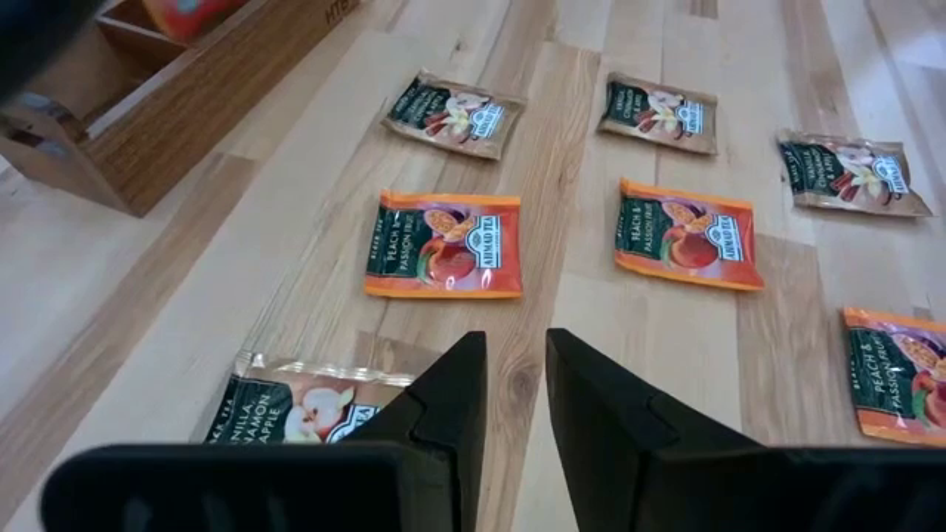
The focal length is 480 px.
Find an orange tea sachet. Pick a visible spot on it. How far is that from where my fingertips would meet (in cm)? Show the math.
Where the fingertips would meet: at (520, 354), depth ≈ 11.0 cm
Orange tea sachet: at (685, 241), depth ≈ 25.0 cm
Ahead = object depth - fingertip depth = 25.0 - 11.0 = 14.0 cm
Right of the fingertips ≈ 9.9 cm
Down from the fingertips ≈ -3.4 cm
Distance = √(ahead² + right² + down²) = √(14.0² + 9.9² + (-3.4)²) = 17.5 cm
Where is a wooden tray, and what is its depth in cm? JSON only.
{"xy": [139, 98], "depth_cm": 22.6}
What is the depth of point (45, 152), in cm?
22.5
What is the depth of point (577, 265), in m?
0.243
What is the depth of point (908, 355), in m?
0.220
